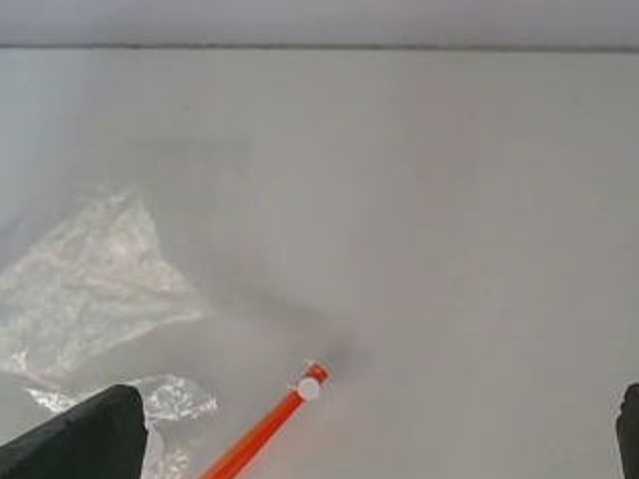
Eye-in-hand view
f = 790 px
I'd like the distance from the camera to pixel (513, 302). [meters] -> 0.585 m
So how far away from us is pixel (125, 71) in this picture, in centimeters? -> 81.2 cm
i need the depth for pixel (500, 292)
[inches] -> 23.3 in
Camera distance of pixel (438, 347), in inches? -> 23.0 in
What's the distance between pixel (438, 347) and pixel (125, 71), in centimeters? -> 43.6 cm
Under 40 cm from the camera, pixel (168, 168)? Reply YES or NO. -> NO
